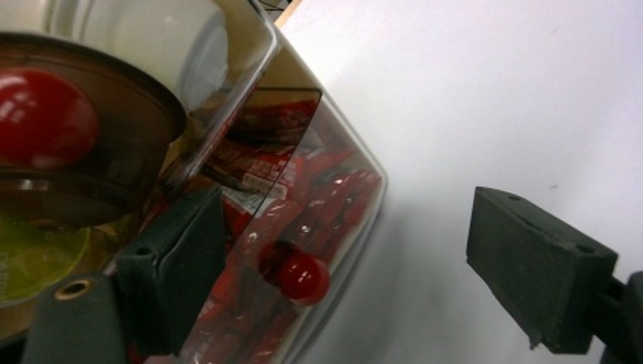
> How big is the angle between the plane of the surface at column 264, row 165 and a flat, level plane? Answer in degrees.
5 deg
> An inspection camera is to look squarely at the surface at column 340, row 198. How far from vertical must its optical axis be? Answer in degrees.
85 deg
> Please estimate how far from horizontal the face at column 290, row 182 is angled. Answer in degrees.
85 deg
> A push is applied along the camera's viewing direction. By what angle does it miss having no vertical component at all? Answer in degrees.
40 deg
